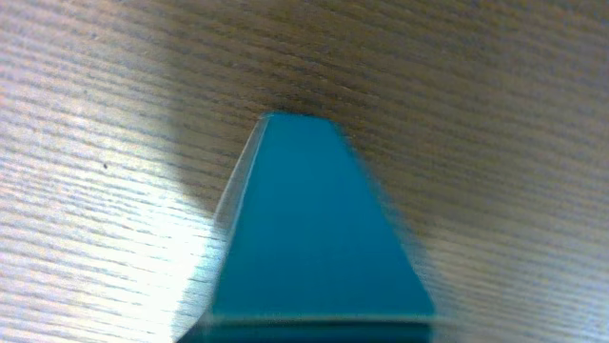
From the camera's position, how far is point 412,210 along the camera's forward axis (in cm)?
10.4

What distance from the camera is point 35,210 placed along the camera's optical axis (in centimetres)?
10.1

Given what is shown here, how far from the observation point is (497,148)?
3.84 inches

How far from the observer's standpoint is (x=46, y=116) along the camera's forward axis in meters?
0.091

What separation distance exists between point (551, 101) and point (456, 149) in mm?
31

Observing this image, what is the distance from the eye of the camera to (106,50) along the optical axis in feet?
0.279

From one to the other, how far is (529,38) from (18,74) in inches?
5.70

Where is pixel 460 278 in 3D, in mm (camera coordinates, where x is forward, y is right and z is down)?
(115, 57, 40)

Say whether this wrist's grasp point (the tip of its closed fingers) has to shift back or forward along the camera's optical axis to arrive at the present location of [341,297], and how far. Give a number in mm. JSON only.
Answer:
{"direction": "back", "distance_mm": 55}

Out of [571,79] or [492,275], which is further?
[492,275]

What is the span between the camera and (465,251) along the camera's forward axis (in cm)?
11.0

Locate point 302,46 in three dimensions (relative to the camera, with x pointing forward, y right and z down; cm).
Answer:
(8.6, -0.1, -3.5)

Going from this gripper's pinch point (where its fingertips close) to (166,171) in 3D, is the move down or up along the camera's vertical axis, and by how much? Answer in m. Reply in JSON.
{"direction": "up", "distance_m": 0.034}

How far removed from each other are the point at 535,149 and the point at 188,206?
113mm

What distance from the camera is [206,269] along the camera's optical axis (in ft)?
0.362

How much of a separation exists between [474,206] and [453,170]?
0.053 feet

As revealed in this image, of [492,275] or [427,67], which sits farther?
[492,275]

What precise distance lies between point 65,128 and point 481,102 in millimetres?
126

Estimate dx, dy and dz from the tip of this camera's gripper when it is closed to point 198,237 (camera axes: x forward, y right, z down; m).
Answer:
(0.011, -0.036, -0.011)

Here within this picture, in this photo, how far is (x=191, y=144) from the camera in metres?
0.095

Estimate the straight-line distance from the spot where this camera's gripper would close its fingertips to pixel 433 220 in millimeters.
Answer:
49

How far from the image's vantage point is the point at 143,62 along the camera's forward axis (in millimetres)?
86

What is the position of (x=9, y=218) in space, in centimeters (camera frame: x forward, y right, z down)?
(10.2, -9.9, 1.5)

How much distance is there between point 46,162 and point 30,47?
0.034m
